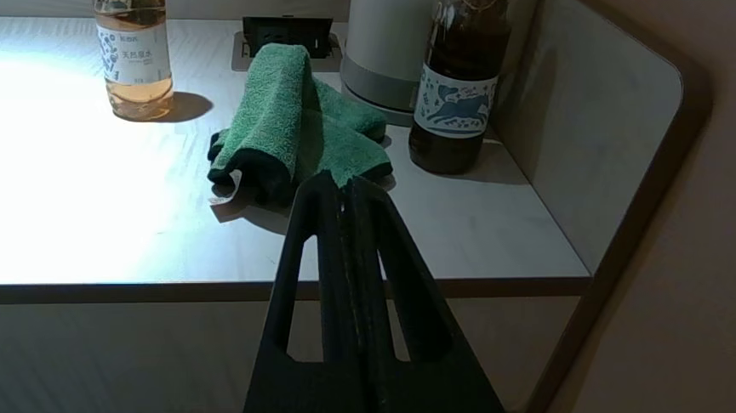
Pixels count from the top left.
[INFO] point <531, 141> camera distance: 49 centimetres
[INFO] point <127, 383> depth from viewpoint: 40 centimetres
[INFO] point <252, 255> depth (from camera): 39 centimetres
[INFO] point <189, 69> compared to point <417, 3>, nearer: point <417, 3>
[INFO] sensor-to-point <655, 400> distance: 39 centimetres
[INFO] real distance point <521, 73> to point <531, 141>: 6 centimetres
[INFO] point <521, 73> z distance from camera: 50 centimetres
